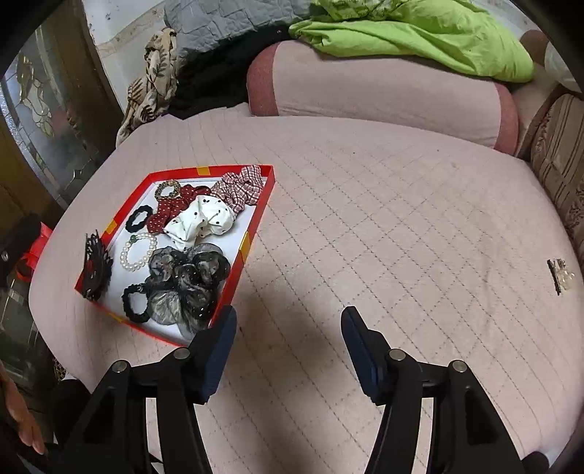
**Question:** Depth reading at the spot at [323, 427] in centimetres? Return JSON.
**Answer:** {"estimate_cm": 14.7}

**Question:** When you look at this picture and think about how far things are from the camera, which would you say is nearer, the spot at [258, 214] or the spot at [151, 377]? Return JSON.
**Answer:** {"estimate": "spot at [151, 377]"}

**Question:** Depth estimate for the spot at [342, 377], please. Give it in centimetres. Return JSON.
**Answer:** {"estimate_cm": 17.2}

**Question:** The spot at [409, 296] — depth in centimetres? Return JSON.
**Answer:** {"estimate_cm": 20.8}

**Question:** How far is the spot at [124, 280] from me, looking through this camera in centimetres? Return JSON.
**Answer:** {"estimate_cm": 25.0}

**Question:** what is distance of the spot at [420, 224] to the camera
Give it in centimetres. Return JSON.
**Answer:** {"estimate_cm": 25.8}

